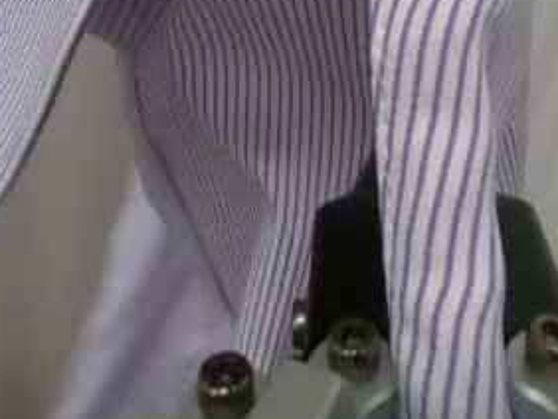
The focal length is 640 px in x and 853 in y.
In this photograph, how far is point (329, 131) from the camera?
147 millimetres

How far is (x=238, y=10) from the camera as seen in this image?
0.14 meters

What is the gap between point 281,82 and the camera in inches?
5.72

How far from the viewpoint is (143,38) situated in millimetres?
155

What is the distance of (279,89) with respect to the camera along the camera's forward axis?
0.482ft

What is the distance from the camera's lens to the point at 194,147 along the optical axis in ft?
0.55
